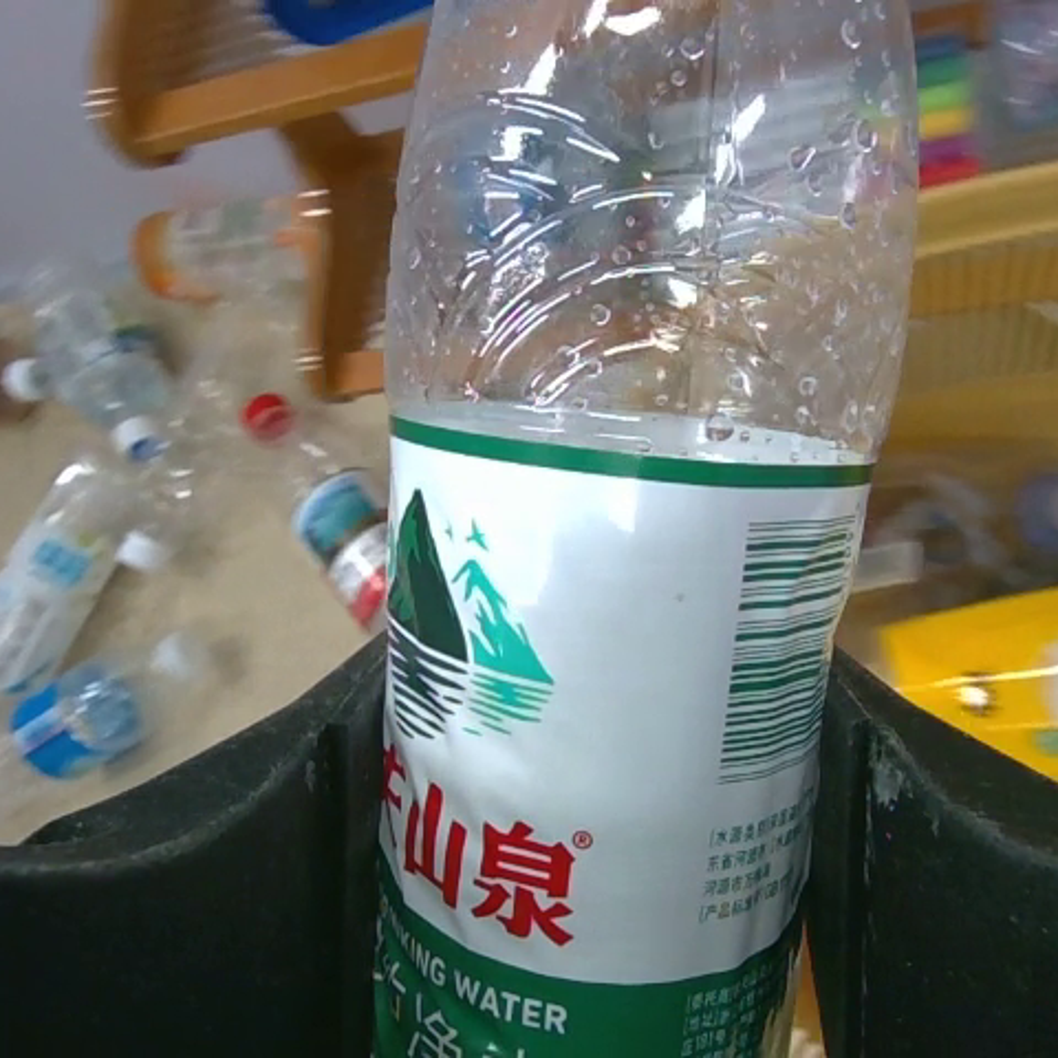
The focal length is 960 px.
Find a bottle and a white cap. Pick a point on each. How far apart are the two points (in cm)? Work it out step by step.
Bottle: at (651, 247), depth ≈ 9.6 cm
White cap: at (146, 552), depth ≈ 61.6 cm
Offset in the image plane ≈ 30.7 cm
Depth offset = 61.6 - 9.6 = 52.0 cm
Total distance = √(offset in the image plane² + depth offset²) = √(30.7² + 52.0²) = 60.4 cm
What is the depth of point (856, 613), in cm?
27.0
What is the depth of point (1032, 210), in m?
0.238
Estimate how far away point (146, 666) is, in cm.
64.5
